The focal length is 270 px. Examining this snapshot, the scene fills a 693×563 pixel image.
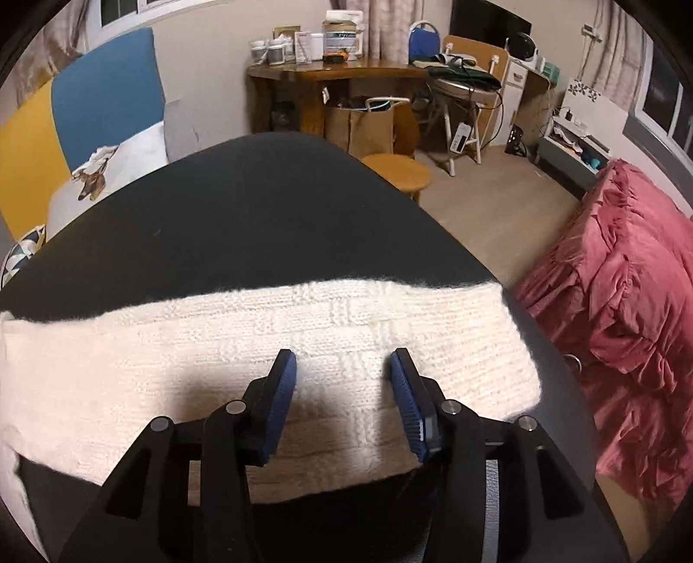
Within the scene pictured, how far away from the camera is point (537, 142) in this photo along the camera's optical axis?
1.471m

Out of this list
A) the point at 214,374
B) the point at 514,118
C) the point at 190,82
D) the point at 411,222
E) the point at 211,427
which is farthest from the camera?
the point at 514,118

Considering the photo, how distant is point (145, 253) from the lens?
175mm

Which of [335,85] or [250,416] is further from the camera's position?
[335,85]

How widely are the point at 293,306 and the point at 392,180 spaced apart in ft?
2.463

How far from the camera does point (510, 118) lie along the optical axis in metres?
1.233

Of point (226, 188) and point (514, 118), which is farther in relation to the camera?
point (514, 118)

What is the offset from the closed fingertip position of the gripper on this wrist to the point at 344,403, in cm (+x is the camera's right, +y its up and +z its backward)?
(0.0, -1.5, 1.7)

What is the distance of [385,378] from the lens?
12.0 centimetres

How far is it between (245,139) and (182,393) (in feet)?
1.028

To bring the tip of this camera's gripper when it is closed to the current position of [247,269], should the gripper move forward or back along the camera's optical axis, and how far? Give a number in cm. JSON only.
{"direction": "forward", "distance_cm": 3.5}

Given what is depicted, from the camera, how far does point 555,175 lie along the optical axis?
136.3 centimetres

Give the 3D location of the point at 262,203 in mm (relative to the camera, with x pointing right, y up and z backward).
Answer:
(-66, 70, -205)

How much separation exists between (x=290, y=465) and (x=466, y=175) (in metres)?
1.491

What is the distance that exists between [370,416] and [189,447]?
77 millimetres

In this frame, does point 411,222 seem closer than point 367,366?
No

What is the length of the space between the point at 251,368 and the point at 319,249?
0.089m

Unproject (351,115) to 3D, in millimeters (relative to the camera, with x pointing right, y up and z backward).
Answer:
(27, 551, -720)

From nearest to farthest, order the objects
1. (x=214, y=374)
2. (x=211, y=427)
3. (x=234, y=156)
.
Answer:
(x=211, y=427), (x=214, y=374), (x=234, y=156)

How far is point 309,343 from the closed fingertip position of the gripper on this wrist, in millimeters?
20

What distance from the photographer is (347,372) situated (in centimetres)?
12.1

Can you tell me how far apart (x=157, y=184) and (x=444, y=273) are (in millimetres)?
315

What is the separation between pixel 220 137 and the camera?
3.187 feet

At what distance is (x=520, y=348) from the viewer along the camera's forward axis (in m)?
0.130

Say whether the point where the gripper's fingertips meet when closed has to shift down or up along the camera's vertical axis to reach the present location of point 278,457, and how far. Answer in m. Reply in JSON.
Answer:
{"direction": "down", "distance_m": 0.037}

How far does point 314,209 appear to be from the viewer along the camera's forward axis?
7.84 inches

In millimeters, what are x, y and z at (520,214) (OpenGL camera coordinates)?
(876, 364, -1060)
